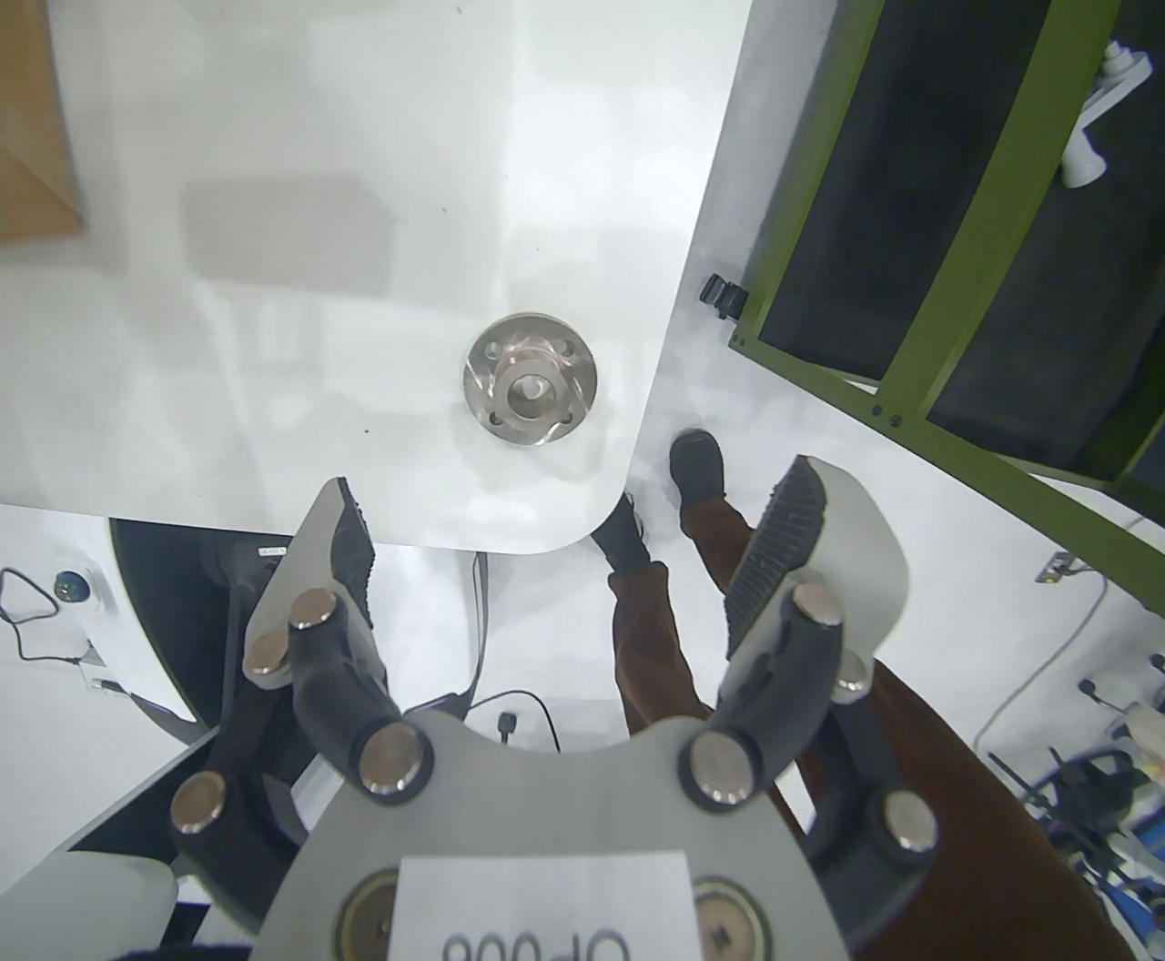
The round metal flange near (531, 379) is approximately 5cm in width.
